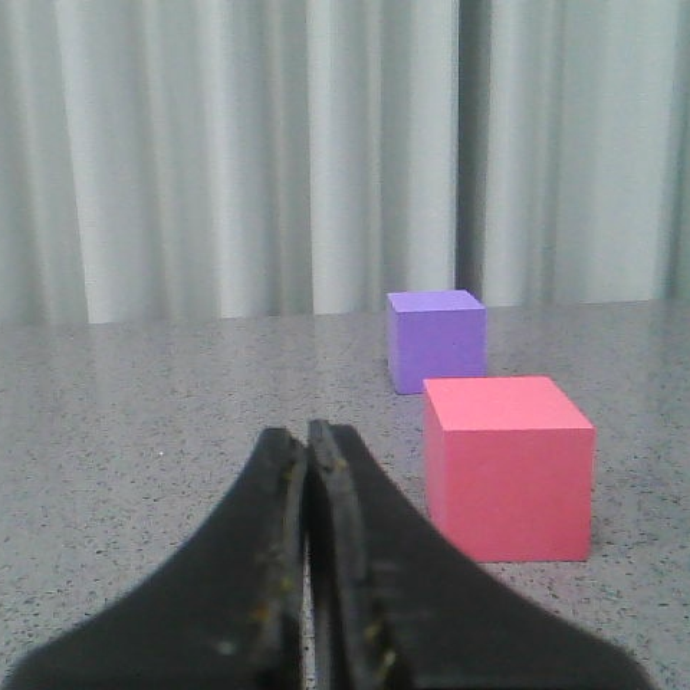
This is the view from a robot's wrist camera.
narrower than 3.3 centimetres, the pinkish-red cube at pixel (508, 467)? No.
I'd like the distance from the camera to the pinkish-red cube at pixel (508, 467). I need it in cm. 29.0 centimetres.
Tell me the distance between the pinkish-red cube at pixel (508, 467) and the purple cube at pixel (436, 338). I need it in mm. 200 millimetres.
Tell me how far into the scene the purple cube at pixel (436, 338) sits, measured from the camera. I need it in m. 0.484 metres.
